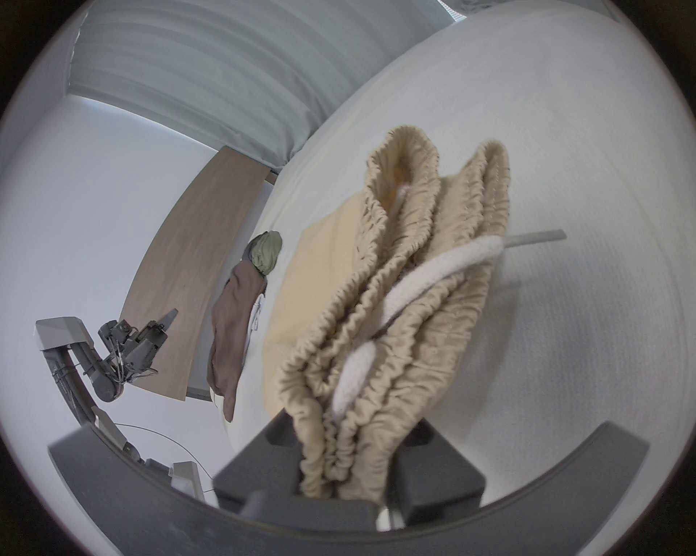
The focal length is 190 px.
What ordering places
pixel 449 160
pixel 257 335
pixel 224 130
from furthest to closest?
pixel 224 130 → pixel 257 335 → pixel 449 160

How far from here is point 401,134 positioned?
0.080 m

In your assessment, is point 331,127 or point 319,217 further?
point 331,127

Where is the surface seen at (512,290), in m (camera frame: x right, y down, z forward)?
(0.090, 0.006, 0.082)

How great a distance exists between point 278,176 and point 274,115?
0.433 m

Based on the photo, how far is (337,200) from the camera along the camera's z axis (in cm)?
28.6

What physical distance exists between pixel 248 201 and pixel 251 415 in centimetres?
115.8

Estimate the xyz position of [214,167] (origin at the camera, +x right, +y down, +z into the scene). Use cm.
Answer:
(-84.7, -71.0, 94.0)

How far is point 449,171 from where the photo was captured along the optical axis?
13.8 cm

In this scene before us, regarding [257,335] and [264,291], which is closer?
[257,335]

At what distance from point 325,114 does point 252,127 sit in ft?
1.586

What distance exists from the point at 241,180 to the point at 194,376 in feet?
3.802

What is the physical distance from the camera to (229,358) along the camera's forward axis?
0.385m

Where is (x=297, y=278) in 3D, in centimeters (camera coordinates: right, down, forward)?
(-5.7, 0.0, 21.1)

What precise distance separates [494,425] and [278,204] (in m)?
0.807

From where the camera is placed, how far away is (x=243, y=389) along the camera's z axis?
0.335 meters

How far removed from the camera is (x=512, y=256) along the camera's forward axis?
8.6 cm

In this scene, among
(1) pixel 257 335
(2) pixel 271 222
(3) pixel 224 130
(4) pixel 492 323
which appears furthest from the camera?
(3) pixel 224 130

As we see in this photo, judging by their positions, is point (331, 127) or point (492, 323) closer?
point (492, 323)

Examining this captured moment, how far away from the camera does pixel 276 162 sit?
46.22 inches

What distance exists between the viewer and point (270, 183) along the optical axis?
3.981ft

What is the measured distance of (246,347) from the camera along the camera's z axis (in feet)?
1.253

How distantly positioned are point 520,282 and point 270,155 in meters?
1.493
